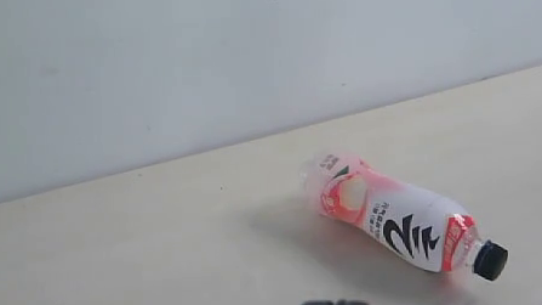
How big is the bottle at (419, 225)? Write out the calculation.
Actual size ≈ 21.4 cm
Endpoints: (303, 167), (504, 268)
Size in pixels = √((504 - 303)² + (268 - 167)²) = 225 px
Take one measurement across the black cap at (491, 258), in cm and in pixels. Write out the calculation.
Actual size ≈ 2.9 cm
Endpoints: (482, 277), (498, 245)
Size in pixels = √((498 - 482)² + (277 - 245)²) = 36 px
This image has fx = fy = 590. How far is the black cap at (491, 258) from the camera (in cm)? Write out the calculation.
Distance from the camera = focal length × actual size / size in pixels = 590 × 2.9 / 36 = 47.5 cm
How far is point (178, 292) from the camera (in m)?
0.508
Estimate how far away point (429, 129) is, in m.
0.747
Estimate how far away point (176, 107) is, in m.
0.648
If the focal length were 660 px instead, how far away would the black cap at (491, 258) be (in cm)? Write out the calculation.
Distance from the camera = focal length × actual size / size in pixels = 660 × 2.9 / 36 = 53.2 cm
